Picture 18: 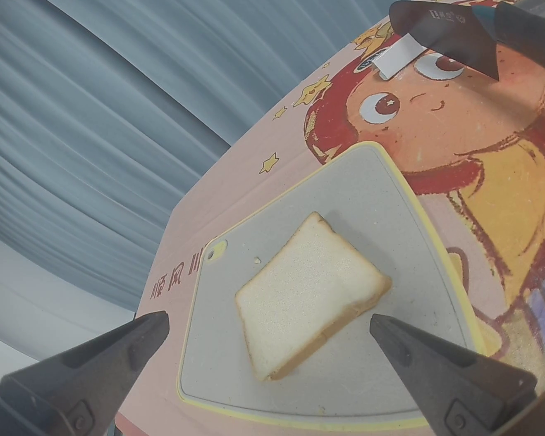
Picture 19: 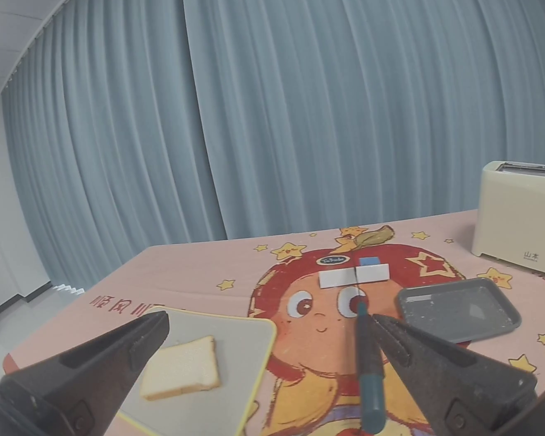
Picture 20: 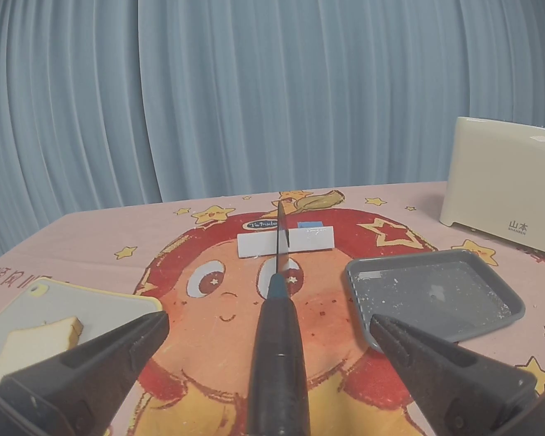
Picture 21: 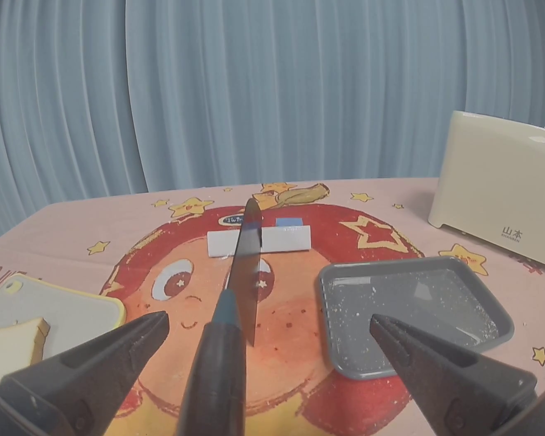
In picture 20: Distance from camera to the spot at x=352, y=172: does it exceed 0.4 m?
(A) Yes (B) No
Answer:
A
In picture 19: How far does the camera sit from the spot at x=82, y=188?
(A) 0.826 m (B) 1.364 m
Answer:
B
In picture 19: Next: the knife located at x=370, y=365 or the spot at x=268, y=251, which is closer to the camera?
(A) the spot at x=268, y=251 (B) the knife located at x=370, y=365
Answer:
B
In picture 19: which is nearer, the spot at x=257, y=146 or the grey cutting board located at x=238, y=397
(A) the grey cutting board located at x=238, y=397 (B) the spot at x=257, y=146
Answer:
A
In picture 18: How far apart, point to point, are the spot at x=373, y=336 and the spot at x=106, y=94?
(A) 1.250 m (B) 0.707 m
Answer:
A
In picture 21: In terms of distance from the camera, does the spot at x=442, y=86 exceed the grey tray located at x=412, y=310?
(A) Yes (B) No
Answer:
A
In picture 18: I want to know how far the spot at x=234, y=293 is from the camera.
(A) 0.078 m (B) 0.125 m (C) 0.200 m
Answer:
C
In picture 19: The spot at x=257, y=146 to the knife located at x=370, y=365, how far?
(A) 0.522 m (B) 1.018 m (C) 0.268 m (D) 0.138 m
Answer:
B
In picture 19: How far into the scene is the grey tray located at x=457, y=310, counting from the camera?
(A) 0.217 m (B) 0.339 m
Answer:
A
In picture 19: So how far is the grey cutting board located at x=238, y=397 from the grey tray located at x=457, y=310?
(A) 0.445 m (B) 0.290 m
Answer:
B
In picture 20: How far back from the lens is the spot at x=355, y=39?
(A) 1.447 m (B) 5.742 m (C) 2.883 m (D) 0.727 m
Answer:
D
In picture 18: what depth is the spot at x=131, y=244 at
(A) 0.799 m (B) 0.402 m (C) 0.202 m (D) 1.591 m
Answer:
D
